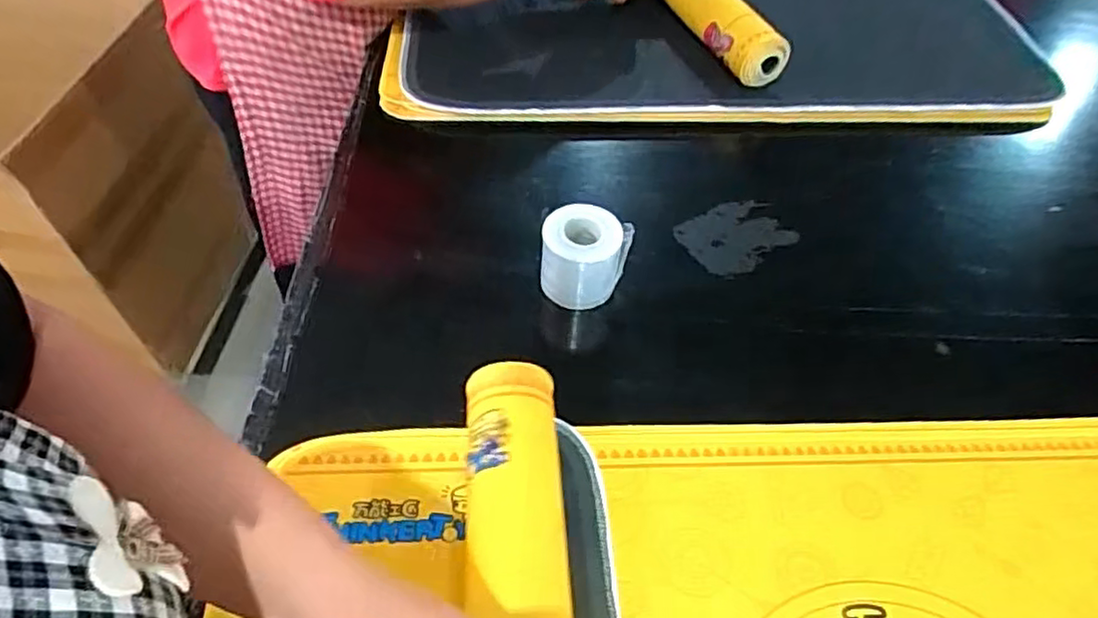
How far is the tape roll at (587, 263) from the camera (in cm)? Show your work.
Edge pixels: (585, 203), (585, 310)
Actual span ≈ 9.2 cm
Span in the image = 310 - 203 = 107 px
Focal length ≈ 670 px
Depth = focal length * actual span / span in the image = 670 * 9.2 / 107 = 57.6 cm
